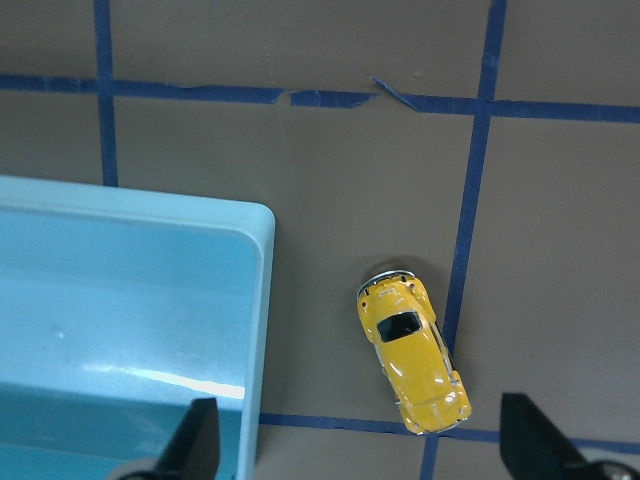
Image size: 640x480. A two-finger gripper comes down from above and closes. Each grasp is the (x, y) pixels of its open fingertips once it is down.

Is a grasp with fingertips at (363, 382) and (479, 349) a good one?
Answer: Yes

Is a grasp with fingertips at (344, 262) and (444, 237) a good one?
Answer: No

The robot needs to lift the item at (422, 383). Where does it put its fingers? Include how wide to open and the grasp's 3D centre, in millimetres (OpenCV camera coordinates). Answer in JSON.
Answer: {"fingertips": [[368, 365], [458, 334]], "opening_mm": 65, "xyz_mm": [60, 79, 319]}

